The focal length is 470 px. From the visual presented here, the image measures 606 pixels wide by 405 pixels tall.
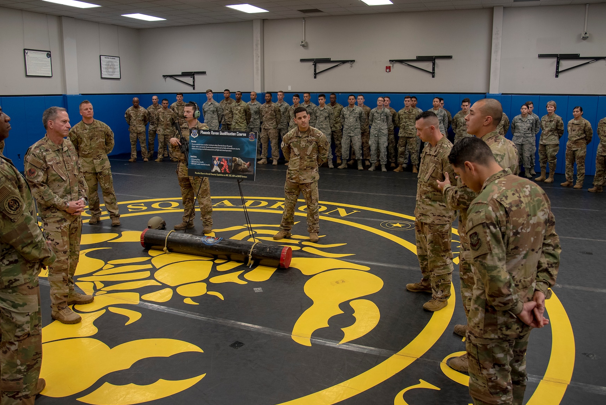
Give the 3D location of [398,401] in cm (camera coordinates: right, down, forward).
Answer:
(66, 137, 326)

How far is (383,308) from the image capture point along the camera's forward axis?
473cm

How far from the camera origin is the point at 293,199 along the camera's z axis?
6977mm

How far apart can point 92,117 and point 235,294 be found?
4.18 m

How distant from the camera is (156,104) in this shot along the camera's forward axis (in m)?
15.6

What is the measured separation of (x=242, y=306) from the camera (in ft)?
15.5

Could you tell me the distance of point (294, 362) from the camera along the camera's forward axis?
3.72 m

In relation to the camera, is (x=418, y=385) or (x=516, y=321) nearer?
(x=516, y=321)

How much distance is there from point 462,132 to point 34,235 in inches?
485

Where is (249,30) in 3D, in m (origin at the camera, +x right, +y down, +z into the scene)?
(-1.91, -6.04, 16.51)

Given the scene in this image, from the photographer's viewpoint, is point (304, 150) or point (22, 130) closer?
point (304, 150)

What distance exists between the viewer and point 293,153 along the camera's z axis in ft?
22.8

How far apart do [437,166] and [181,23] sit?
48.5 feet

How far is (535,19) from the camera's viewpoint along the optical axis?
13.4 metres

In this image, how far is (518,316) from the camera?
2335 mm

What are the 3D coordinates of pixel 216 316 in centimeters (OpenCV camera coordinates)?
(-84, 110, 451)

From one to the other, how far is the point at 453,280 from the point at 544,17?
1106 centimetres

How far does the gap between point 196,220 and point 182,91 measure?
11450mm

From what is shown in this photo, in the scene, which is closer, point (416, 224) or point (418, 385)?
point (418, 385)

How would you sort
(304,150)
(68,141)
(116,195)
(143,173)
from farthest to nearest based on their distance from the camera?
(143,173), (116,195), (304,150), (68,141)

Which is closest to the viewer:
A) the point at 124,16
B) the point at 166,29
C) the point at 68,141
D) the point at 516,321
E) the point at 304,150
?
the point at 516,321

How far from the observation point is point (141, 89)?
1853cm

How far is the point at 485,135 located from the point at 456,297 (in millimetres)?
2032
